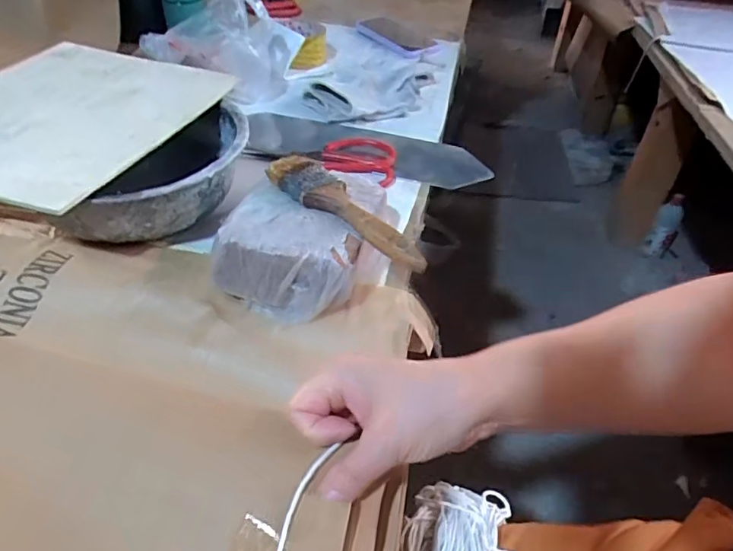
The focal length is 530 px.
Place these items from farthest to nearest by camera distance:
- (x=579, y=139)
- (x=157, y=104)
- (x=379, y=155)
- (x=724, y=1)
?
(x=579, y=139)
(x=724, y=1)
(x=379, y=155)
(x=157, y=104)

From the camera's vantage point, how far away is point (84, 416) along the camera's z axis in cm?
31.2

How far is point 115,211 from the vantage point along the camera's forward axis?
0.45m

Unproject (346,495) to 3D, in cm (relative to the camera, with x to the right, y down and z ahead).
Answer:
(-1.1, 11.7, 28.2)

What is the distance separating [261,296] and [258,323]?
2.2 cm

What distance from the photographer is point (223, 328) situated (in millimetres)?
422

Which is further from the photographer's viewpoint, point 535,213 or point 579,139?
point 579,139

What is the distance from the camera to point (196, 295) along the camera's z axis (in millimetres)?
447

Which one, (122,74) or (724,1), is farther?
(724,1)

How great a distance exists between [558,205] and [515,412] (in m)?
1.70

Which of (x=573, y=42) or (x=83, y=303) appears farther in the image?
(x=573, y=42)

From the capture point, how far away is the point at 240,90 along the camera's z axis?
0.74m

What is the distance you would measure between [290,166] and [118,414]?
9.83 inches

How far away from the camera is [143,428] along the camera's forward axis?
1.035 feet

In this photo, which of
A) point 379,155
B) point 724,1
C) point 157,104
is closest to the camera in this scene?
point 157,104

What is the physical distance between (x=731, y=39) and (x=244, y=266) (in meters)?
1.55

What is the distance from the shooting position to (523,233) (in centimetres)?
175.6

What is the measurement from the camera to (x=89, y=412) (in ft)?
1.03

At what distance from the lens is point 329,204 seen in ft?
1.45

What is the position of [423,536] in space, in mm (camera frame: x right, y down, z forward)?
(46, 211, 428)

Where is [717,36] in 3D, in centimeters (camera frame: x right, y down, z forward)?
(92.4, -62.8, 139.6)

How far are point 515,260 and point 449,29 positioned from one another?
31.65 inches

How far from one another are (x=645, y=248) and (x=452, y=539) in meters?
1.40
